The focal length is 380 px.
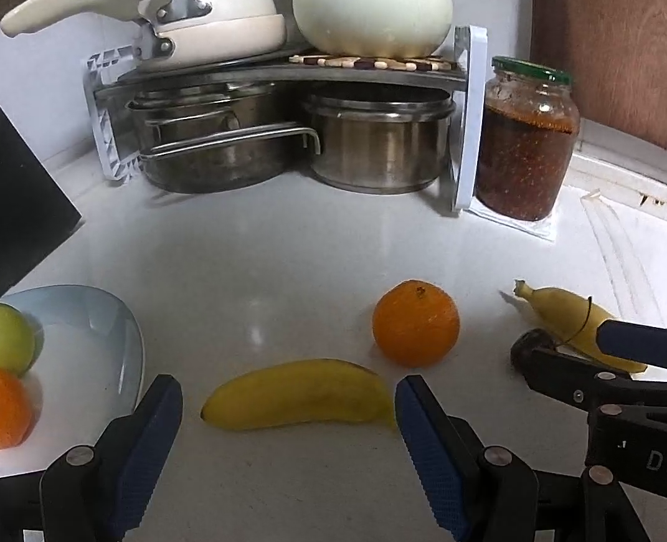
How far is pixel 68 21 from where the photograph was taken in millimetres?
308

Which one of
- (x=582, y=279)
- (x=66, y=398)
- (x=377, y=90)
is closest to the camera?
(x=66, y=398)

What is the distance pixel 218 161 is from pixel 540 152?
305 millimetres

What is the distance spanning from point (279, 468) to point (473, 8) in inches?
19.24

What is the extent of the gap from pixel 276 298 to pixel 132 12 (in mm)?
292

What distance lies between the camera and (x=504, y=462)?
0.07m

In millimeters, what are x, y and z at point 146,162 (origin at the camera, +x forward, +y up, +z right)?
(379, 123, -206)

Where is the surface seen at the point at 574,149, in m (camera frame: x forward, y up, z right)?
(0.407, 0.156, 0.316)

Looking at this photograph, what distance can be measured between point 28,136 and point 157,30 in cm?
20.0

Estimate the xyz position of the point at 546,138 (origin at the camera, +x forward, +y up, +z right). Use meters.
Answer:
(0.281, 0.114, 0.187)

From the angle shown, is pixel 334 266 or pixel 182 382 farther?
pixel 334 266

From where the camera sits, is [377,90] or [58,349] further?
[377,90]

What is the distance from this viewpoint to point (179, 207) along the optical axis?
14.18 inches

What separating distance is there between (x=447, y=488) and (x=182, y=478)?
13.0cm

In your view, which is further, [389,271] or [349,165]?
[349,165]

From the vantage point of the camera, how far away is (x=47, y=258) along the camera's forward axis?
290 mm

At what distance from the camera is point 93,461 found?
60 mm

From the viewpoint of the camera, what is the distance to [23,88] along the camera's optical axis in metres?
0.29

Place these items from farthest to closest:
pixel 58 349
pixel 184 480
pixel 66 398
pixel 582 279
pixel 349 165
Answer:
pixel 349 165 > pixel 582 279 > pixel 58 349 > pixel 66 398 > pixel 184 480

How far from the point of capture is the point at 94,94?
1.077 ft

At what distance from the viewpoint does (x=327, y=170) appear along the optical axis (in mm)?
380

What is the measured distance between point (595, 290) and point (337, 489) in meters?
0.25

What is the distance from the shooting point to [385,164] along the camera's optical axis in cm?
35.6
